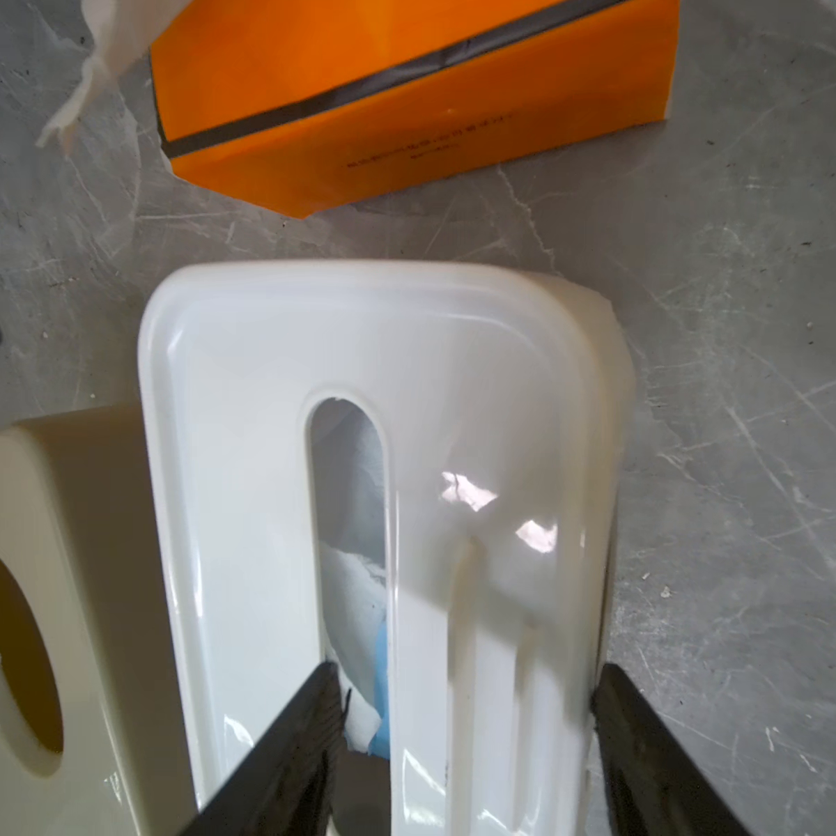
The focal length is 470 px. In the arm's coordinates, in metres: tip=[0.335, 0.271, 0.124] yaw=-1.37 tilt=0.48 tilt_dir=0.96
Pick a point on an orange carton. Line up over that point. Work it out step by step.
Orange carton: pixel (326, 102)
Where the gripper would land: (475, 658)
Error right in the image: about -0.060 m
Error up in the image: about 0.132 m
Image right, in the arm's axes = (cos(yaw), sin(yaw)) = (cos(-1.37), sin(-1.37)) = (0.199, -0.980)
Image up, in the arm's axes = (-sin(yaw), cos(yaw)) = (0.980, 0.199)
Move = error right * image right + error up * image up = -0.060 * (0.199, -0.980) + 0.132 * (0.980, 0.199) = (0.117, 0.085) m
New position = tip + move = (0.335, 0.271) + (0.117, 0.085) = (0.452, 0.356) m
Distance to move = sqrt(0.117^2 + 0.085^2) = 0.145 m
Lined up before moving (within 0.02 m)? 0.145 >= 0.02, so no
